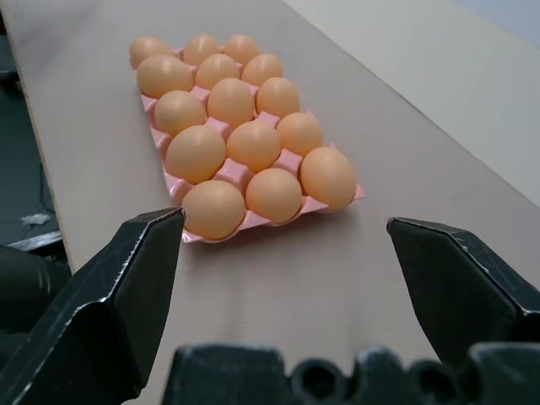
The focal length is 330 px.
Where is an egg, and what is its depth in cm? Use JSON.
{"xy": [214, 206], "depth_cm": 20.5}
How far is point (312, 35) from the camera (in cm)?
48.4
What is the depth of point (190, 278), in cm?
21.4
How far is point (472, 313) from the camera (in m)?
0.067
